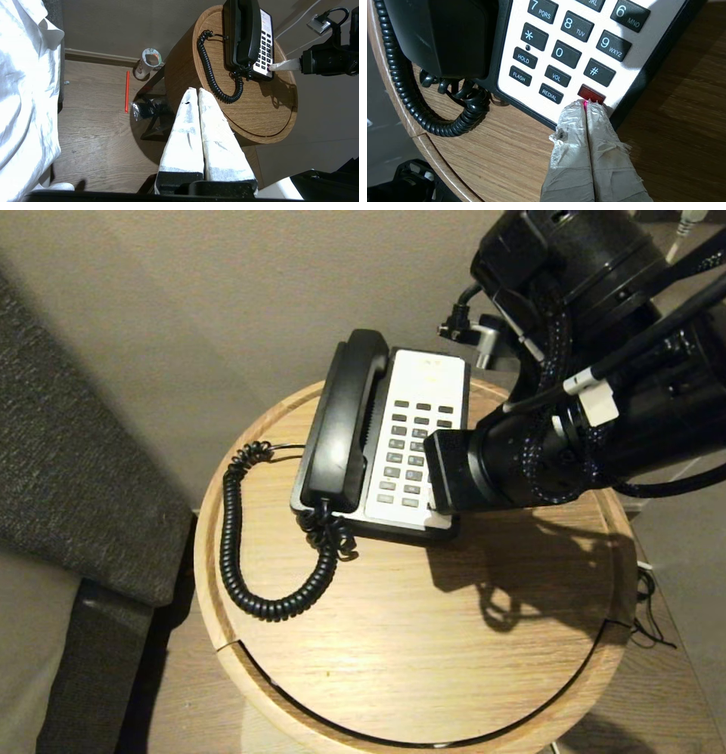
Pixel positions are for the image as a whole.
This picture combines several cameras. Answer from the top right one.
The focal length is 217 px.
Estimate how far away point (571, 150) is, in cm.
8.9
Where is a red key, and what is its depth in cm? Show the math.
Pixel: (592, 93)
Edges: (579, 89), (603, 101)
Size in pixels = √((603 − 579)² + (101 − 89)²) = 27 px
Physical size ≈ 1.5 cm
Depth = focal length × physical size ÷ size in pixels = 217 × 1.5 ÷ 27 = 12.1 cm
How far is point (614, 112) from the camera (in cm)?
12.4
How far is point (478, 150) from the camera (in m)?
0.219
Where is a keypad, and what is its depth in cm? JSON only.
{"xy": [568, 37], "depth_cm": 11.3}
